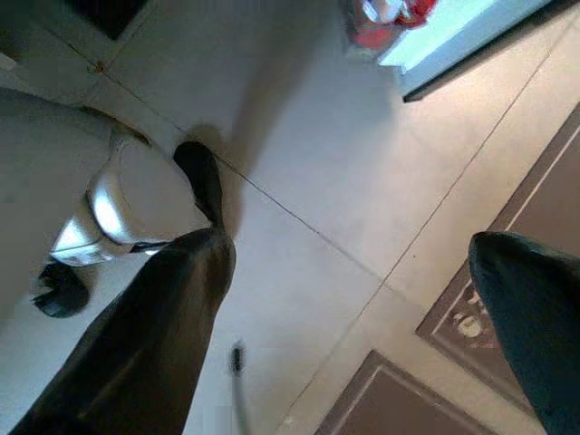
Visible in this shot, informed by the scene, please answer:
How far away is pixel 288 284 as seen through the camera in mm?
638

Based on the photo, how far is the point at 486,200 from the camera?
0.653 m

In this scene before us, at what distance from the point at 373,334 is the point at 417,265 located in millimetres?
147

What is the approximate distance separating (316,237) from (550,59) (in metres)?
0.507

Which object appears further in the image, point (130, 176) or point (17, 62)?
point (17, 62)

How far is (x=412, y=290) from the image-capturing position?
660 millimetres

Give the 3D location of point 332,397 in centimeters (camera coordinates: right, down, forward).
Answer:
(7.7, 33.9, 67.3)

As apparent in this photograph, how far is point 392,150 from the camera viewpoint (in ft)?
2.049

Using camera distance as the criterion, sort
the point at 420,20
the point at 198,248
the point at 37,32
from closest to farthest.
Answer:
the point at 198,248 < the point at 420,20 < the point at 37,32

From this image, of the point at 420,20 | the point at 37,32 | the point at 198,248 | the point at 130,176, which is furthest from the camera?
the point at 37,32

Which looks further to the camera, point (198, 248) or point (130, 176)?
point (130, 176)

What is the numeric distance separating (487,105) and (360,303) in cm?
40.8

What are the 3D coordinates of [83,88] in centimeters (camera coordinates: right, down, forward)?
(-32.2, -19.5, 57.0)

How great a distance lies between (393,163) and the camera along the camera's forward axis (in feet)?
2.060

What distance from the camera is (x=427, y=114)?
619mm

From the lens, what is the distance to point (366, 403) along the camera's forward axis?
67.2 cm

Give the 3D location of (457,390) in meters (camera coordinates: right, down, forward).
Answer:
(0.311, 0.330, 0.681)

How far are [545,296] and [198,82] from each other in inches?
23.50

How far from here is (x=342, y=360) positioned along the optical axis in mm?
666

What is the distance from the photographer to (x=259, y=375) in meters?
0.650

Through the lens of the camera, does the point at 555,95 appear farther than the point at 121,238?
Yes

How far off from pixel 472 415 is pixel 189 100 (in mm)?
765

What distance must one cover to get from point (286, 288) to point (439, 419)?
0.386 metres
